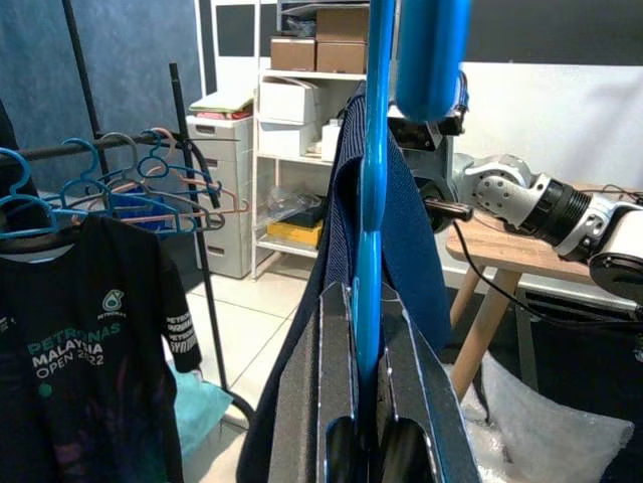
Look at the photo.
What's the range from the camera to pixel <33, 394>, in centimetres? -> about 64 centimetres
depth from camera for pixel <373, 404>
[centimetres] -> about 8 centimetres
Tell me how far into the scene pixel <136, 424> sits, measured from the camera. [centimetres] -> about 76 centimetres
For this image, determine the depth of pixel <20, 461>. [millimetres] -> about 648 millimetres
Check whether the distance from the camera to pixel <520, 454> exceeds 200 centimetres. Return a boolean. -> false
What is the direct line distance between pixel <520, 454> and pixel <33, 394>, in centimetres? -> about 112 centimetres
